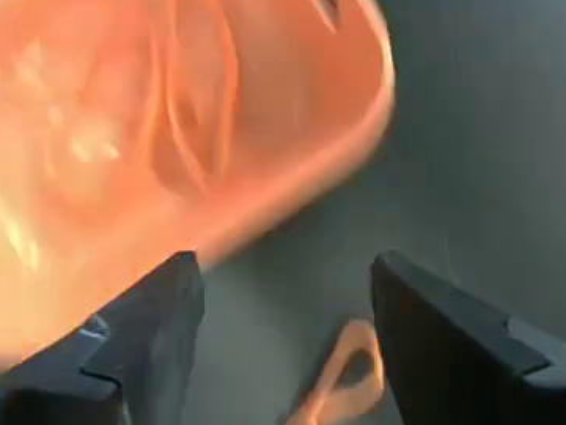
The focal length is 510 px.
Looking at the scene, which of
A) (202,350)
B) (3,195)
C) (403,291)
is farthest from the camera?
(202,350)

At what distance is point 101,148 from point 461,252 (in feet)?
0.517

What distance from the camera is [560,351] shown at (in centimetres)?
6.8

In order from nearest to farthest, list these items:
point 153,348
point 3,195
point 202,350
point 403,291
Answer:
point 153,348 < point 403,291 < point 3,195 < point 202,350

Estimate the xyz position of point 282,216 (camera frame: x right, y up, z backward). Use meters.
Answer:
(-0.001, -0.001, -0.215)

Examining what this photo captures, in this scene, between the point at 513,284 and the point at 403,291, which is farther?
the point at 513,284

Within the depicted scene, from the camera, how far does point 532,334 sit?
7.3cm

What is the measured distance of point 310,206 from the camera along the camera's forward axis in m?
0.216

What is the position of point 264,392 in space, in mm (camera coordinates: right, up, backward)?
(-8, -78, -225)

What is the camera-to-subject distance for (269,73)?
0.618 ft

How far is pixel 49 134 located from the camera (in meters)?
0.179

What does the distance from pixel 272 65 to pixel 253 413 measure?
14.7cm

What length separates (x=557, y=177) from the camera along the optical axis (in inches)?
9.18

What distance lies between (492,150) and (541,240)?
47 mm

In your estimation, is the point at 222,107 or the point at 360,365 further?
the point at 360,365

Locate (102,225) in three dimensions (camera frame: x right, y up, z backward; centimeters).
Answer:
(-6.9, -0.5, -19.0)

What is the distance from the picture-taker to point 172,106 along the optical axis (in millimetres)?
188

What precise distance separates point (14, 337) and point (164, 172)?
0.076m

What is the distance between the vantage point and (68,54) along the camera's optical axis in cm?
17.4

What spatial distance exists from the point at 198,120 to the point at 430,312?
135 millimetres

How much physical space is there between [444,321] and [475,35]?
0.582ft

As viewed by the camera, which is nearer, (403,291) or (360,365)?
(403,291)

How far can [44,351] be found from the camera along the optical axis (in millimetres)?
63
